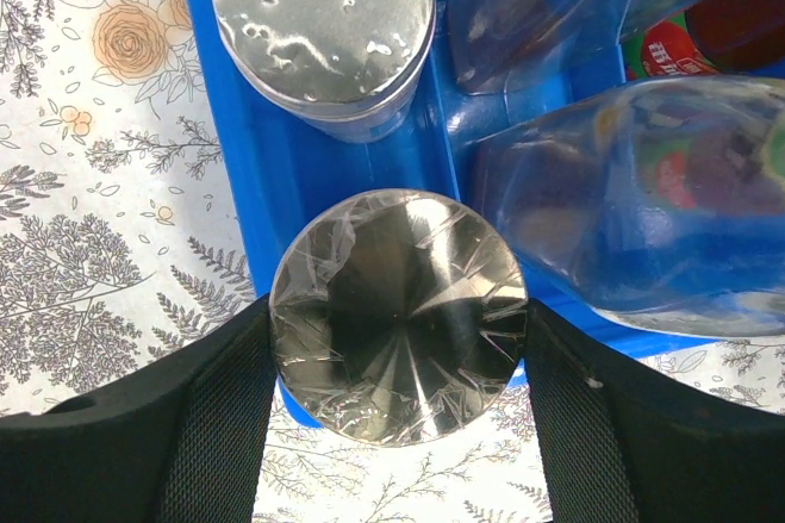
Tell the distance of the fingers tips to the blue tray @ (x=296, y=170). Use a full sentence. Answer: The Euclidean distance from the gripper fingertips to the blue tray is 15.5 centimetres.
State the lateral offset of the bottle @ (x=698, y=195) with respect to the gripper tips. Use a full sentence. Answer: Taken left-right from the claw, the bottle @ (x=698, y=195) is located 5.1 centimetres right.
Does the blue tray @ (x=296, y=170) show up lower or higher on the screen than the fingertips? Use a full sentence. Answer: In the picture, the blue tray @ (x=296, y=170) appears higher than the fingertips.
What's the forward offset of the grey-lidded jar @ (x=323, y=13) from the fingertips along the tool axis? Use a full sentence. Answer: The axial distance from the jaws to the grey-lidded jar @ (x=323, y=13) is 4.5 centimetres.
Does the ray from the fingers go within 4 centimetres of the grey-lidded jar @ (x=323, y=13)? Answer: no
